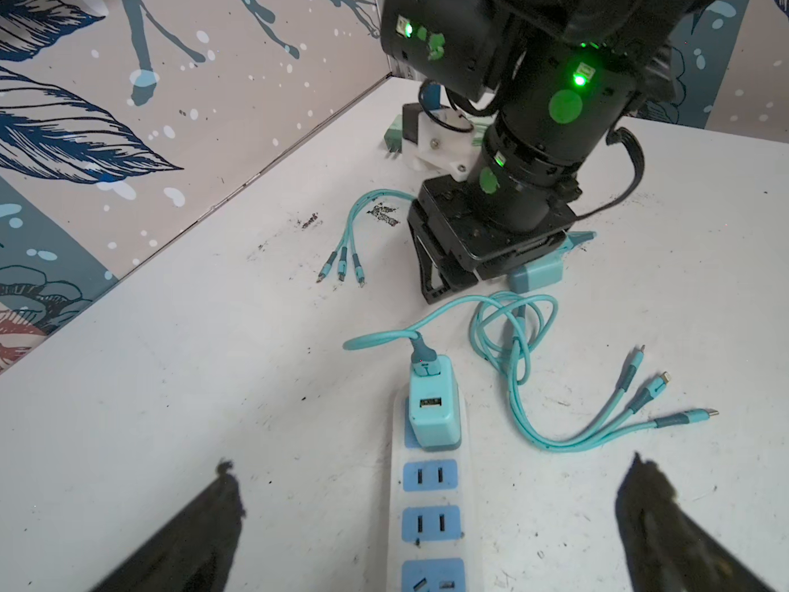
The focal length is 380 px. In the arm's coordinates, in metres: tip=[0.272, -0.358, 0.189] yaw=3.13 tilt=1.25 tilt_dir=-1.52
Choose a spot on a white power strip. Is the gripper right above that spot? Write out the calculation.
White power strip: pixel (436, 578)
Going straight down, the gripper lands at: (469, 586)
Error right in the image ≈ -0.018 m
Error up in the image ≈ 0.003 m
Image right, in the arm's axes = (cos(yaw), sin(yaw)) = (cos(3.13), sin(3.13)) = (-1.000, 0.012)
Image up, in the arm's axes = (-sin(yaw), cos(yaw)) = (-0.012, -1.000)
Move = error right × image right + error up × image up = -0.018 × (-1.000, 0.012) + 0.003 × (-0.012, -1.000) = (0.018, -0.003) m
New position = tip + move = (0.272, -0.358) + (0.018, -0.003) = (0.290, -0.361) m
Length of the move = √(0.018² + (-0.003)²) = 0.018 m
Lined up (within 0.02 m)? 0.018 < 0.02, so yes
